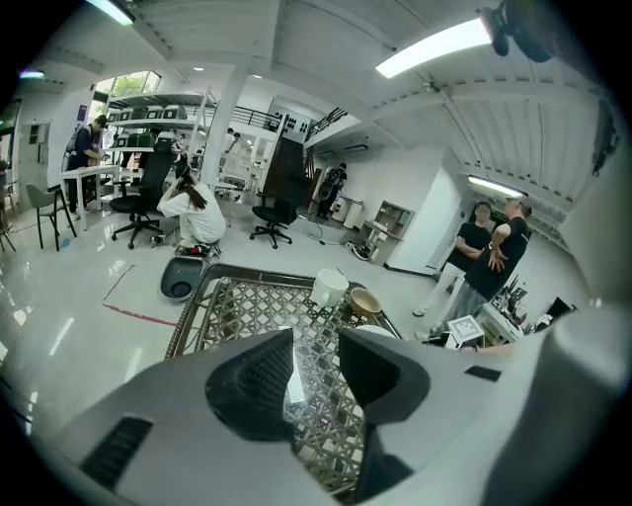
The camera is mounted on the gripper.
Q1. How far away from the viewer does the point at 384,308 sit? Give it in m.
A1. 1.74

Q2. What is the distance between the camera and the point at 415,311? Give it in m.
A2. 1.82

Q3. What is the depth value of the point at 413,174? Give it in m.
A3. 2.60

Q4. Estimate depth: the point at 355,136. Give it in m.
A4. 3.60

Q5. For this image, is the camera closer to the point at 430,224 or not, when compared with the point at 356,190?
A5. Yes

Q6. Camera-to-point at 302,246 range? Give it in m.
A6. 2.52

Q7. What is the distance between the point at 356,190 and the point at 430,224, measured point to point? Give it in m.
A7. 2.39

